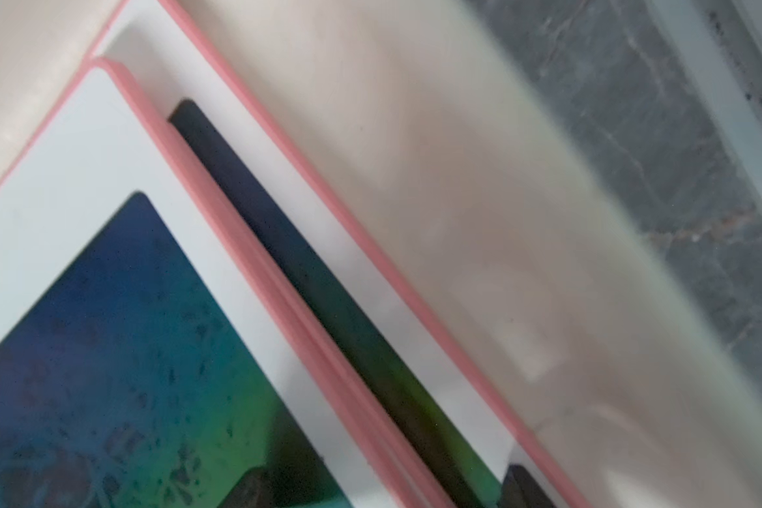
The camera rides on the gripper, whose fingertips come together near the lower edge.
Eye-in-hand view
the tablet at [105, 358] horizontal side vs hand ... left
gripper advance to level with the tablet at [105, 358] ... 2.0 centimetres
